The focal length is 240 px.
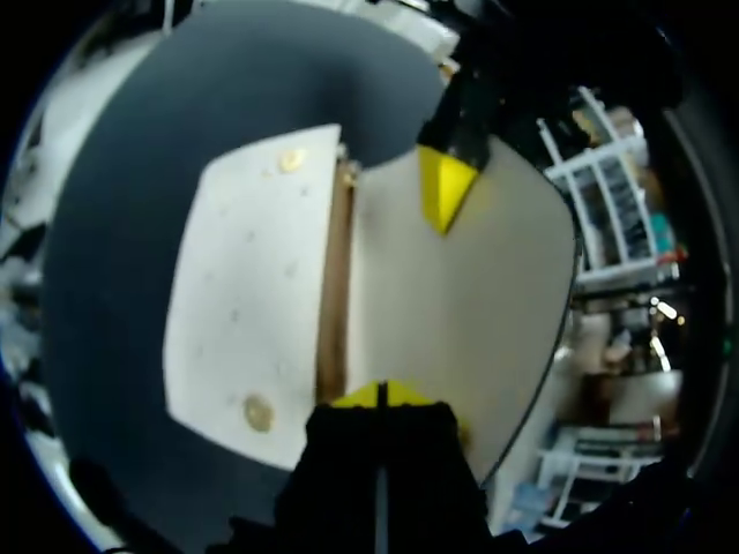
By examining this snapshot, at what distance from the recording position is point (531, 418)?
2.15 meters

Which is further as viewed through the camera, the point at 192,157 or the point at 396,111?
the point at 396,111

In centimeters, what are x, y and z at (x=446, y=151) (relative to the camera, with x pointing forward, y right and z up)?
(8.8, 2.7, 5.6)

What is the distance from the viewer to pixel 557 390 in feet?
8.72

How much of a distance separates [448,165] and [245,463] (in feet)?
0.90

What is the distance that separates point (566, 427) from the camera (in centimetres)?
217.1

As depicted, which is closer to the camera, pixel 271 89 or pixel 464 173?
pixel 464 173

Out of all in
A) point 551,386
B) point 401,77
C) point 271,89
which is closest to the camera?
point 271,89

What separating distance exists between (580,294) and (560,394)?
1734 millimetres

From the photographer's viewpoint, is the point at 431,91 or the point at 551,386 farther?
the point at 551,386

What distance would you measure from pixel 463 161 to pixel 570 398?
4.12m

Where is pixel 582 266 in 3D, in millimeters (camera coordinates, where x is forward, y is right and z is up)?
(1852, 2029, 211)

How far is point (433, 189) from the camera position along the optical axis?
0.338 feet

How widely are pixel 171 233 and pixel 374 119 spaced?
0.32 metres

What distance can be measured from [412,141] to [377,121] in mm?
69

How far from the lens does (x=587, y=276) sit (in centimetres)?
173.7

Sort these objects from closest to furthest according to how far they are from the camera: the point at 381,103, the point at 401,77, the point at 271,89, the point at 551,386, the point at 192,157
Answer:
1. the point at 192,157
2. the point at 271,89
3. the point at 381,103
4. the point at 401,77
5. the point at 551,386

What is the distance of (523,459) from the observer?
2017 millimetres

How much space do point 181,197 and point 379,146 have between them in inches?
10.35

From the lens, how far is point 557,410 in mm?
2662

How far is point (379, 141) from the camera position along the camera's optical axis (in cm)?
31.1

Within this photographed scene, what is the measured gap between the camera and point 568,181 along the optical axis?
6.231ft

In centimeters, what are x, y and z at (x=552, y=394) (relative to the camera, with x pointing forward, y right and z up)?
(254.1, 236.7, -147.4)
